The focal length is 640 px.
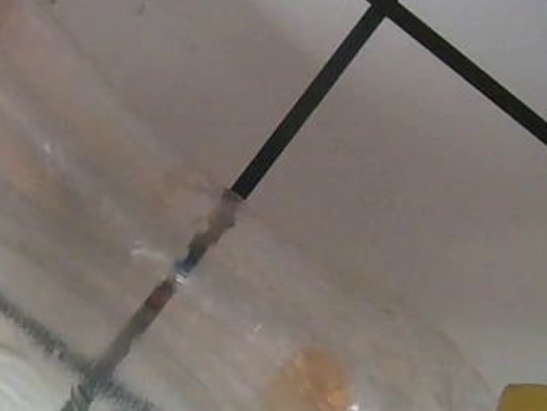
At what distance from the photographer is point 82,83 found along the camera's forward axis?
0.415 feet

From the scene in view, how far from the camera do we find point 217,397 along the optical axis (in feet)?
0.437

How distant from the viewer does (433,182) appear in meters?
0.140

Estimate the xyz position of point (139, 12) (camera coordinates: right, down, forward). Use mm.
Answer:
(-28, -40, 128)

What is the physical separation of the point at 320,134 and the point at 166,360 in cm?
5.7

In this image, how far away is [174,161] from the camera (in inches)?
5.15

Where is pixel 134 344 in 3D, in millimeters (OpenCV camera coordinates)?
(-29, 29, 130)

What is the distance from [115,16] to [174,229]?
4.6 centimetres

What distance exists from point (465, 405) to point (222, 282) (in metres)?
0.059

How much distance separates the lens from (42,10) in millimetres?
124

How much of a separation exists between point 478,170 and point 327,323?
0.046m

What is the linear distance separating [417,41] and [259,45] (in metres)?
0.034

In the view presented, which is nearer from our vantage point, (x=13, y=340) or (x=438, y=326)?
(x=13, y=340)

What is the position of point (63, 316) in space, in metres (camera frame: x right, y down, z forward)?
(-0.042, 0.022, 0.125)

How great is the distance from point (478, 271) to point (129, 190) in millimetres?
77

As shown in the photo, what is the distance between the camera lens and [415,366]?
14.1 cm

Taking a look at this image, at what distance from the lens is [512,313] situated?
0.144m

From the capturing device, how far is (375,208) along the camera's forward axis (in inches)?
5.44

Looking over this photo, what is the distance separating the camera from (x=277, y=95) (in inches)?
5.25
